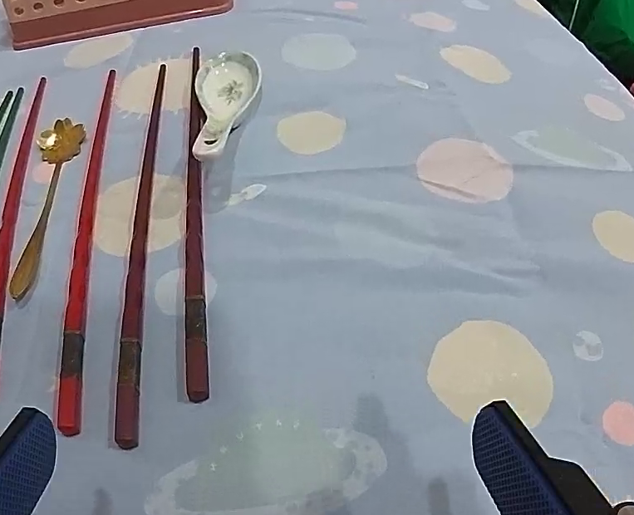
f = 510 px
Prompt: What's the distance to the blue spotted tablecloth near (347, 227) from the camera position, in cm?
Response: around 21.7 centimeters

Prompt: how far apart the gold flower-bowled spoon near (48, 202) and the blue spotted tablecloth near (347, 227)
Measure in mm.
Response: around 145 millimeters

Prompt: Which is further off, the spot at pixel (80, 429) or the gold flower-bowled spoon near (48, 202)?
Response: the gold flower-bowled spoon near (48, 202)

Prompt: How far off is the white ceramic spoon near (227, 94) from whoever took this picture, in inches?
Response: around 10.9 inches

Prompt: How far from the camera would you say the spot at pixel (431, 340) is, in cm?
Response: around 18.3 centimeters

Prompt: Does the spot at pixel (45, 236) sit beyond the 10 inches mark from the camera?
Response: no

